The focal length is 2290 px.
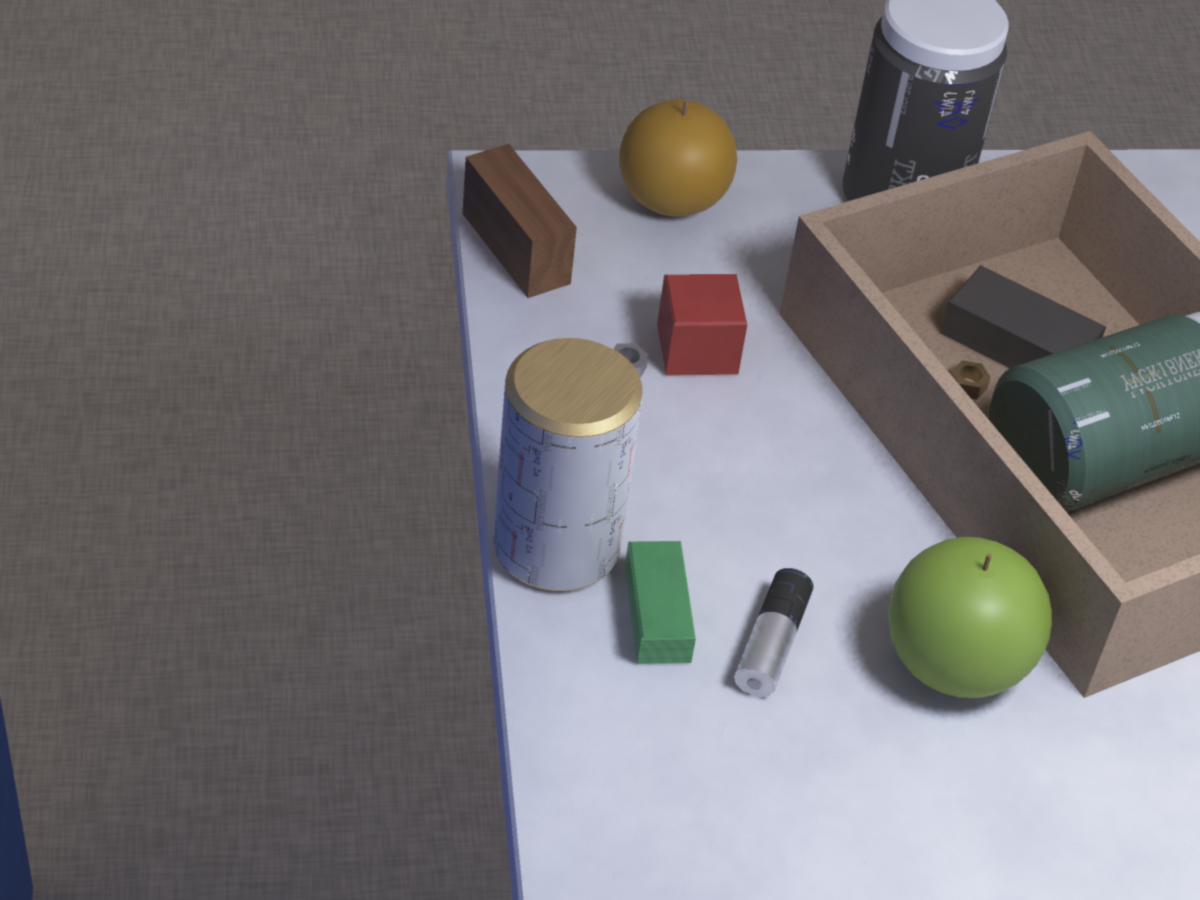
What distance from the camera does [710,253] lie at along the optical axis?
53.15 inches

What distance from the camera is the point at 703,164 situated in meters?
1.326

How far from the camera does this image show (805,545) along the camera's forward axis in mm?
1199

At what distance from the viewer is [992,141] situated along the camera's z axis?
2760 mm

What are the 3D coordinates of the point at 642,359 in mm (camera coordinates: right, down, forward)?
(24, -50, 1269)

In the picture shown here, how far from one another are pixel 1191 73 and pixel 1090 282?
1642 mm

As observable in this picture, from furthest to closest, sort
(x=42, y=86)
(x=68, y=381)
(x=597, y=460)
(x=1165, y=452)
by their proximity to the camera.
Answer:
(x=42, y=86)
(x=68, y=381)
(x=1165, y=452)
(x=597, y=460)

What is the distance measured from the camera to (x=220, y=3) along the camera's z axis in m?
2.816

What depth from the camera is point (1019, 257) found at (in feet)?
4.484

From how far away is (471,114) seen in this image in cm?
271.1

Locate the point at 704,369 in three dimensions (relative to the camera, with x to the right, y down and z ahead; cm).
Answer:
(5.8, -4.5, 127.5)

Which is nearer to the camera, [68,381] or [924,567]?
[924,567]

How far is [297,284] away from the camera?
248.6 centimetres

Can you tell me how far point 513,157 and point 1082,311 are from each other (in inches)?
13.51

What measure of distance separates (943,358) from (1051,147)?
14.1 cm

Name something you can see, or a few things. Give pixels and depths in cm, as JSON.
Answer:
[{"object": "jar", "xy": [925, 92], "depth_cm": 129.4}, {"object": "block", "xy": [659, 602], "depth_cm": 113.6}]

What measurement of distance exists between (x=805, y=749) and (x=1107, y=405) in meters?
0.242
